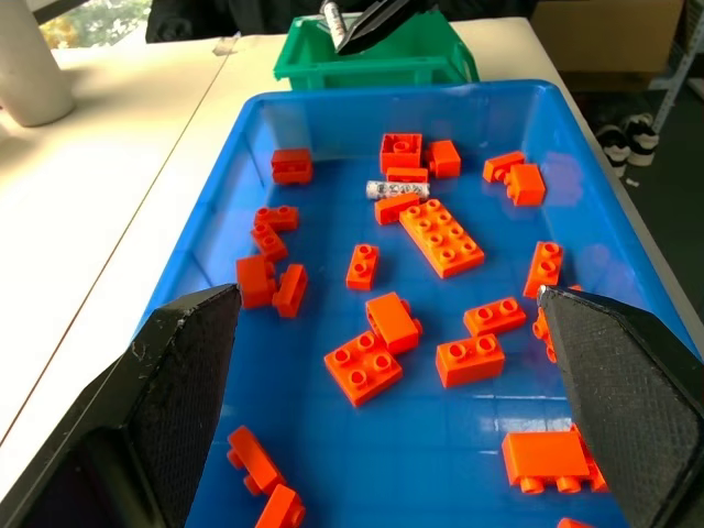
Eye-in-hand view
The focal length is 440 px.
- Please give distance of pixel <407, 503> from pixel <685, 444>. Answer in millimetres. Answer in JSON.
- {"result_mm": 152}
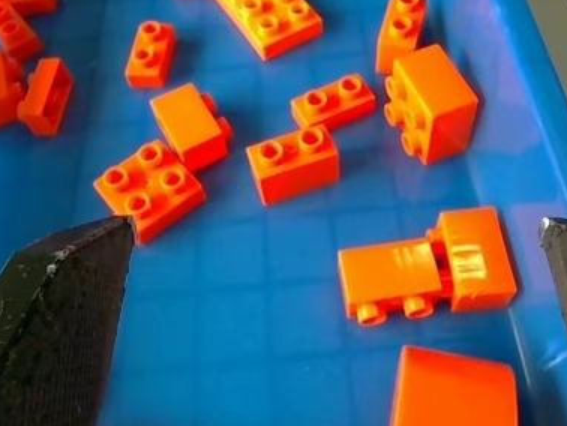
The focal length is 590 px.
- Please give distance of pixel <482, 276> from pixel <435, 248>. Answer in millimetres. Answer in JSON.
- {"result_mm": 18}
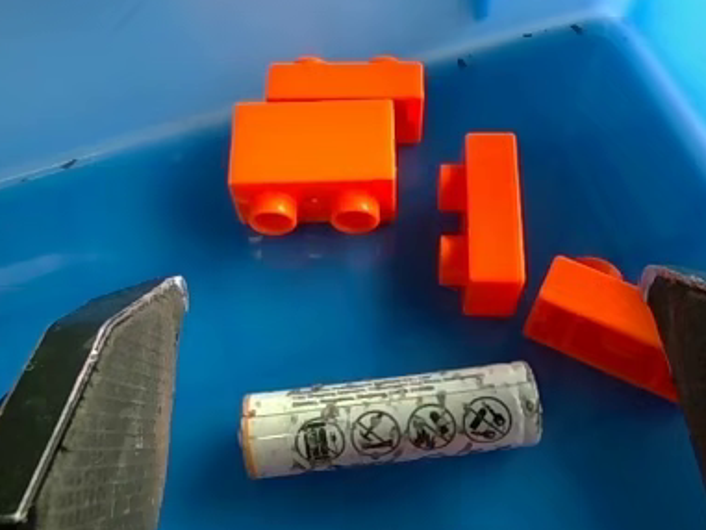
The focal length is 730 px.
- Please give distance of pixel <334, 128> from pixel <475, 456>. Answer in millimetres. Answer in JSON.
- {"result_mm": 69}
